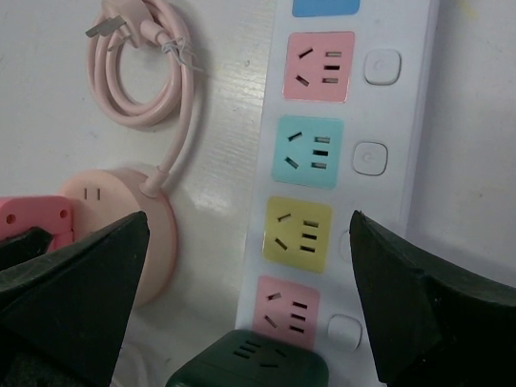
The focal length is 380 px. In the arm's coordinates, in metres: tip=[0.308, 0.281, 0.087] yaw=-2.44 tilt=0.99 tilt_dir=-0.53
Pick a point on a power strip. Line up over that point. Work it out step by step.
Power strip: at (358, 11)
Spot straight below the gripper: (291, 215)
Error right in the picture ≈ 0.035 m
Error up in the picture ≈ 0.096 m
Picture right, in the arm's axes = (cos(yaw), sin(yaw)) = (cos(-2.44), sin(-2.44)) = (-0.764, -0.645)
Picture up, in the arm's axes = (-sin(yaw), cos(yaw)) = (0.645, -0.764)
Move = error right · picture right + error up · picture up = 0.035 · (-0.764, -0.645) + 0.096 · (0.645, -0.764) = (0.035, -0.096) m
New position = tip + move = (0.308, 0.281) + (0.035, -0.096) = (0.343, 0.185) m
Distance to move = √(0.035² + (-0.096)²) = 0.102 m
Lined up before moving (within 0.02 m)? 0.102 ≥ 0.02, so no
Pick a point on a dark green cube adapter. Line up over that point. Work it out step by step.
Dark green cube adapter: at (247, 369)
Spot straight below the gripper: (291, 215)
Error right in the picture ≈ -0.006 m
Error up in the picture ≈ -0.064 m
Picture right, in the arm's axes = (cos(yaw), sin(yaw)) = (cos(-2.44), sin(-2.44)) = (-0.764, -0.645)
Picture up, in the arm's axes = (-sin(yaw), cos(yaw)) = (0.645, -0.764)
Move = error right · picture right + error up · picture up = -0.006 · (-0.764, -0.645) + (-0.064) · (0.645, -0.764) = (-0.037, 0.053) m
New position = tip + move = (0.308, 0.281) + (-0.037, 0.053) = (0.271, 0.334) m
Distance to move = √((-0.037)² + 0.053²) = 0.065 m
Lined up before moving (within 0.02 m)? 0.065 ≥ 0.02, so no
